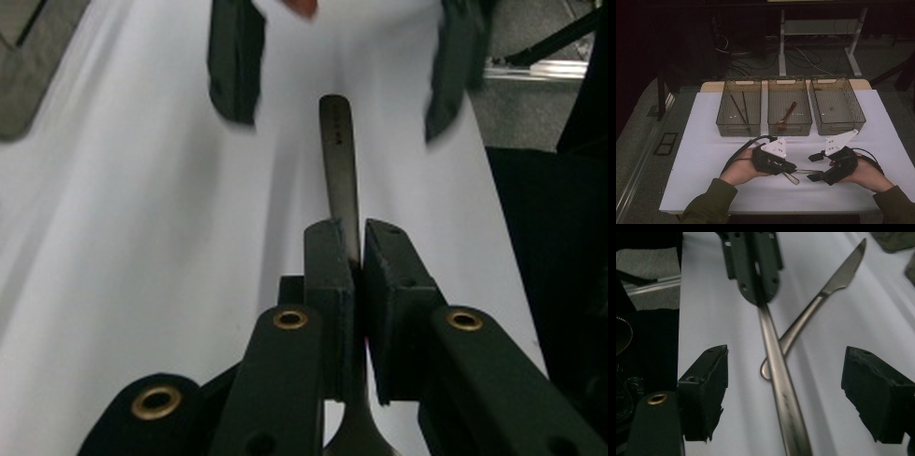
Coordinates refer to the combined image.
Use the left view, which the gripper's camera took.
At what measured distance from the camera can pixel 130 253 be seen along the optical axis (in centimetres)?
19.9

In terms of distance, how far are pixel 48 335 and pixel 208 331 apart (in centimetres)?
6.8

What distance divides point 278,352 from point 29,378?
0.157 m

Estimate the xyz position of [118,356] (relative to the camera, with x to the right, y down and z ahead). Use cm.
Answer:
(-7.7, 5.4, 17.4)

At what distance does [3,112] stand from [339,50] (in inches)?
7.88

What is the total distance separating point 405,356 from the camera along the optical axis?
0.078 metres

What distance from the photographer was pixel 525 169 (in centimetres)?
34.1

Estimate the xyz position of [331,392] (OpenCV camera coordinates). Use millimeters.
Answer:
(5, 31, 79)

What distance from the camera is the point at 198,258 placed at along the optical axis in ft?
0.648

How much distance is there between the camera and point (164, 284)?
19.1 cm

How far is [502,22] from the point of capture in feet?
4.461

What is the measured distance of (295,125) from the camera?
242mm

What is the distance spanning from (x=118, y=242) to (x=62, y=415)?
3.04 inches

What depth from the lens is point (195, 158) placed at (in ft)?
0.752

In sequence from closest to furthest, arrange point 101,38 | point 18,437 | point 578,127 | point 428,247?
point 18,437
point 428,247
point 101,38
point 578,127

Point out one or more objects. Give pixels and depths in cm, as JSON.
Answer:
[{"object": "steel utensil", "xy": [339, 151], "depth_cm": 14.6}]

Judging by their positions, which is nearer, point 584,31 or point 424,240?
point 424,240

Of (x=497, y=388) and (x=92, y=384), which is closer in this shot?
(x=497, y=388)
